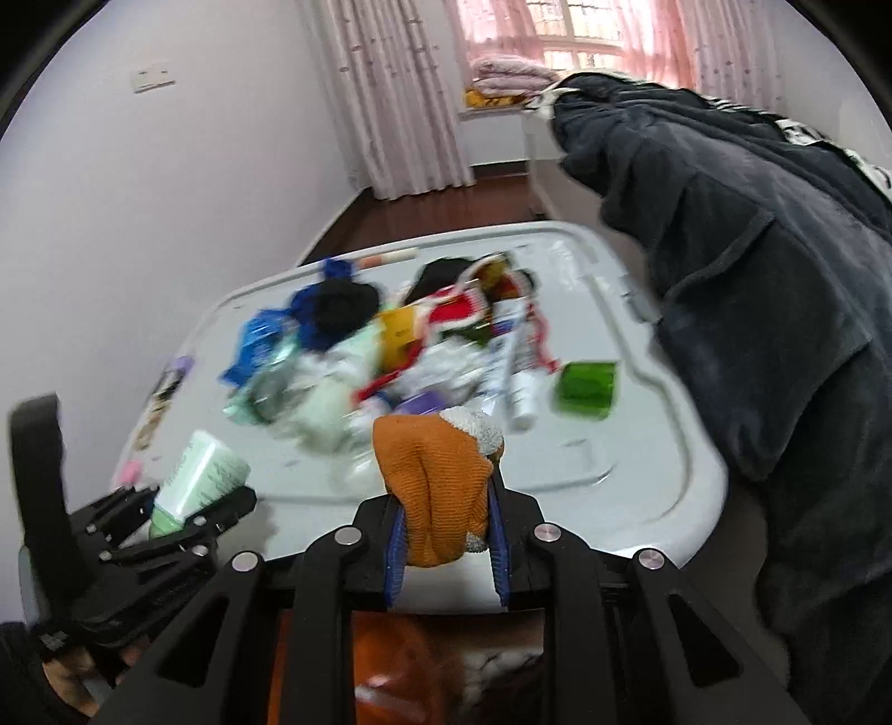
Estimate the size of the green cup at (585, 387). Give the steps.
Real span ~ 4.1 cm
Edge pixels: (583, 417), (587, 360)
Span in pixels = sqrt((587 - 583)**2 + (417 - 360)**2) = 57 px
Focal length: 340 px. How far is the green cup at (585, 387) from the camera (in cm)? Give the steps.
Distance = focal length * real span / span in pixels = 340 * 4.1 / 57 = 24.5 cm
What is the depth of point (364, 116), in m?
1.39
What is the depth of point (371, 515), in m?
0.09
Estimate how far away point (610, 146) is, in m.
0.33
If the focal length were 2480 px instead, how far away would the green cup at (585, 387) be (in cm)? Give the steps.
Distance = focal length * real span / span in pixels = 2480 * 4.1 / 57 = 178.4 cm
